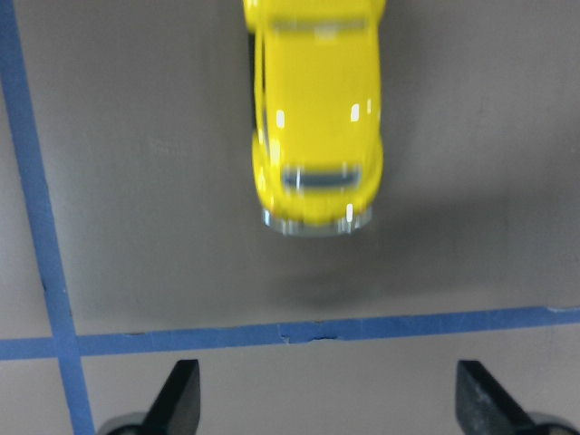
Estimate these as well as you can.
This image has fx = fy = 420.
Query: Please report the distance between the lens and the surface at [239, 386]. No need to be exact. Answer in a sentence.
Result: From where the picture was taken, the surface at [239, 386] is about 185mm away.
Query: If you measured straight from the surface at [422, 411] to the surface at [239, 386] with a ruler, what would you get? No need to be exact. Answer in a sentence.
Result: Going straight from the surface at [422, 411] to the surface at [239, 386] covers 84mm.
Query: Identify whichever of the surface at [542, 34] and the surface at [422, 411] lies farther from the camera. Answer in a sentence.
Result: In terms of distance to the camera, between the surface at [542, 34] and the surface at [422, 411] the larger belongs to the surface at [422, 411].
Query: depth from camera for the surface at [76, 336]
No need to be exact. Answer in a sentence.
Result: The camera depth at the surface at [76, 336] is 177mm.
Query: What's the z-distance of the surface at [20, 302] from the camera? No need to be exact. Answer in a sentence.
Result: The surface at [20, 302] appears at a camera distance of 173mm.
